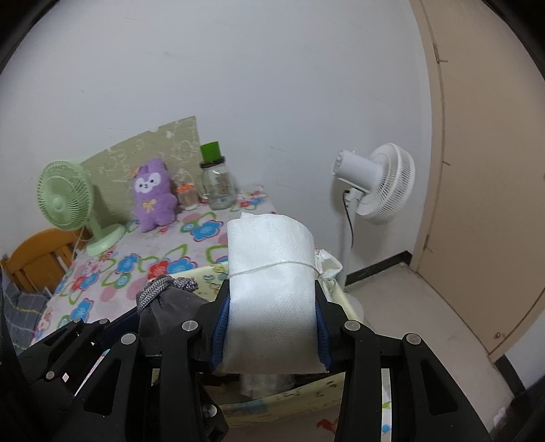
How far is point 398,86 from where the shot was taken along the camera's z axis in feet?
2.03

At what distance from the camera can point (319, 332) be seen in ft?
0.27

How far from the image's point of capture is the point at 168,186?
565mm

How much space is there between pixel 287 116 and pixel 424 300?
1206mm

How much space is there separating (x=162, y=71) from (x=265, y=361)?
749 millimetres

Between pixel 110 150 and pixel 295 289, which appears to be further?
pixel 110 150

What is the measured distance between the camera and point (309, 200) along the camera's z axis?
0.80 metres

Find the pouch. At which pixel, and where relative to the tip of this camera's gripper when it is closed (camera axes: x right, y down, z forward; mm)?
[170, 306], offset (-60, 7, -20)

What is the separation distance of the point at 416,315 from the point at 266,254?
121.6cm

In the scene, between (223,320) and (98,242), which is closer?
(223,320)

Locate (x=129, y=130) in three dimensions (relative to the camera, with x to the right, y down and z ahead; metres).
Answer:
(-0.458, -0.335, 0.509)

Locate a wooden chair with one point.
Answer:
[37, 262]

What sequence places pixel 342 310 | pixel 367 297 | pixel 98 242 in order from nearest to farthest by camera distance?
pixel 342 310
pixel 98 242
pixel 367 297

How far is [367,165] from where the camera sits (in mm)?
587

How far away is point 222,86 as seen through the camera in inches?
20.71

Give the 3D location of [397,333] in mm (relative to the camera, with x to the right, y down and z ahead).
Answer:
(652, 516, 844)

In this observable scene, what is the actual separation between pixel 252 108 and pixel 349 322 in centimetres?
67.8

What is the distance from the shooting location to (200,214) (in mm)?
579

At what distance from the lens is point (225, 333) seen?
0.09 meters
